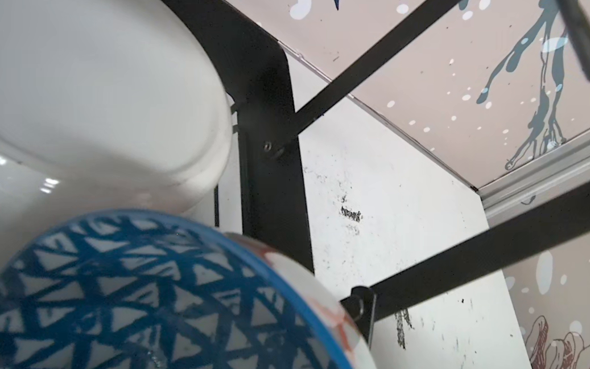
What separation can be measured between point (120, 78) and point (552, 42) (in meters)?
0.470

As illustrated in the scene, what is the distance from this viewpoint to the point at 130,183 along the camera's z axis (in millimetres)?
130

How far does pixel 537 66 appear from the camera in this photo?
17.32 inches

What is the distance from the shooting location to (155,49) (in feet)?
0.526

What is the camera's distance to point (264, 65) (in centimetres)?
24.2

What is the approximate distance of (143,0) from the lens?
16.7 centimetres

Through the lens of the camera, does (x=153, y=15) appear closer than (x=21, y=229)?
No

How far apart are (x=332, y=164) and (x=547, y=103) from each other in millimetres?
364

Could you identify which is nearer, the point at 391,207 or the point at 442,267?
the point at 442,267

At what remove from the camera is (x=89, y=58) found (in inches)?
5.57

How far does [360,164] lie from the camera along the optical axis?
0.377 meters

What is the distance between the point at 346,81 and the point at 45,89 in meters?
0.107

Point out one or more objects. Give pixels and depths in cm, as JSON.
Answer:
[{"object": "plain white bowl", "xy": [17, 74], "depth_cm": 12.5}]

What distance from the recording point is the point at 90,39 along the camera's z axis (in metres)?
0.145

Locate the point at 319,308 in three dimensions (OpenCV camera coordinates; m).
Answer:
(0.005, 0.023, 0.076)

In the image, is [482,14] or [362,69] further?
[482,14]

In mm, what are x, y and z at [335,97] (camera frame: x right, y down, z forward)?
(21, -38, 183)

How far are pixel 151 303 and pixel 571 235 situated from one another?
0.125m
